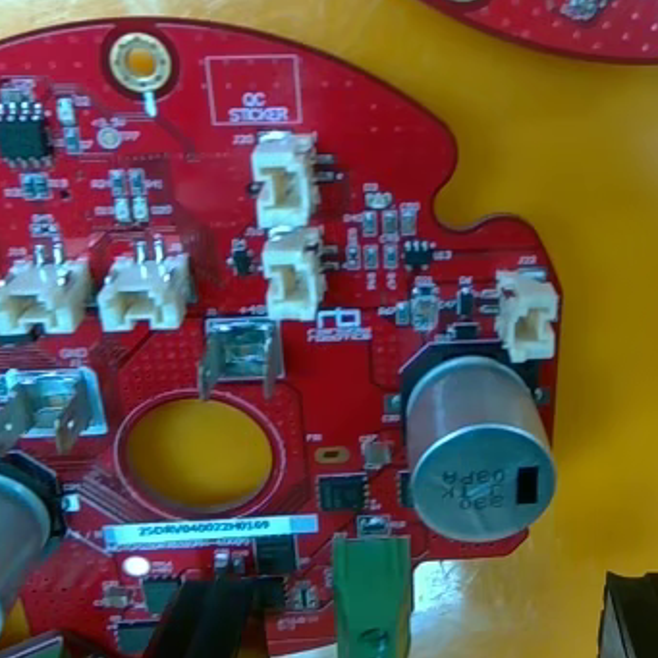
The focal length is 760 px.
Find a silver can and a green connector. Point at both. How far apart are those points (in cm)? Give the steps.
Silver can: pixel (477, 454), depth ~ 8.0 cm
Green connector: pixel (373, 618), depth ~ 9.7 cm
Gap in the image plane ~ 2.9 cm
Depth gap = 9.7 - 8.0 = 1.7 cm
Straight-line distance = sqrt(gap in the image plane**2 + depth gap**2) = sqrt(2.9**2 + 1.7**2) = 3.4 cm
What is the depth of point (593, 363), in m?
0.106
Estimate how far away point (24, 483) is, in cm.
9.4
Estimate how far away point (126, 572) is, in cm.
10.3
